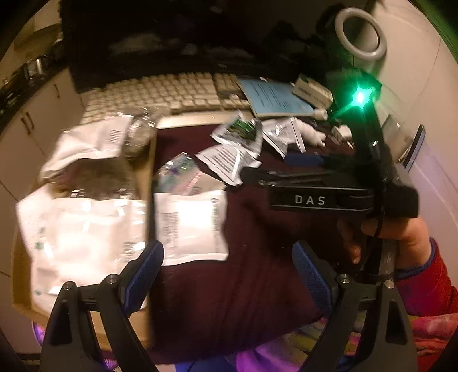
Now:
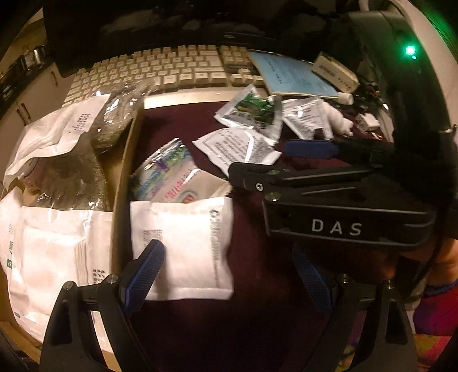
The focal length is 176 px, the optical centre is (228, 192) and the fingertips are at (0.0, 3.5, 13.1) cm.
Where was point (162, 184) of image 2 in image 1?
[176, 183]
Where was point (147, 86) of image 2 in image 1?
[161, 112]
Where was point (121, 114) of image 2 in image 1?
[143, 133]
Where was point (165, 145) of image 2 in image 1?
[175, 157]
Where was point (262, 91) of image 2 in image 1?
[248, 113]
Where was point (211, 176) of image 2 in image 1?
[212, 178]
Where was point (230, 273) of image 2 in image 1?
[226, 243]
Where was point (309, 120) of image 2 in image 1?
[285, 136]
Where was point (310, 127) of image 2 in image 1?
[285, 142]
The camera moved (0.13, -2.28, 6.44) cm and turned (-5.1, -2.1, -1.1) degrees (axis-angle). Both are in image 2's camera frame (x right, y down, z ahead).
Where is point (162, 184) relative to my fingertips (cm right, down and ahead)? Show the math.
Match in image 1: (176, 183)
Lens distortion: small
With the camera's turn undone = (176, 183) rotated by (5.1, 2.1, 1.1) degrees = (183, 166)
Disparity in x = 183 - 162 = 21 px
Pixels from centre = 183 - 228 = -45 px
Depth = (focal length · move right - pixels from centre · move ahead) / disparity = (176 · 0.13 - (-45) · 6.44) / 21 = (22.88 - (-289.8)) / 21 = 312.68 / 21 = 14.9 cm
Right of the camera ≈ -5.9 cm
Down from the camera ≈ -0.7 cm
Offset = (right, down, depth) - fingertips = (-5.9, -0.7, 14.9) - (0.0, 3.5, 13.1) = (-5.9, -4.2, 1.8) cm
Would closing now pinch that exact spot? no
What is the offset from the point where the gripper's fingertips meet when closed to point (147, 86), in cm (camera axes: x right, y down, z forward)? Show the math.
Match in image 1: (161, 112)
Lens distortion: too large to triangulate
Estimated depth ≈ 14.6 cm
Right of the camera ≈ -8.5 cm
Down from the camera ≈ -11.1 cm
Offset = (right, down, depth) - fingertips = (-8.5, -11.1, 14.6) - (0.0, 3.5, 13.1) = (-8.5, -14.6, 1.5) cm
Would closing now pinch that exact spot? no
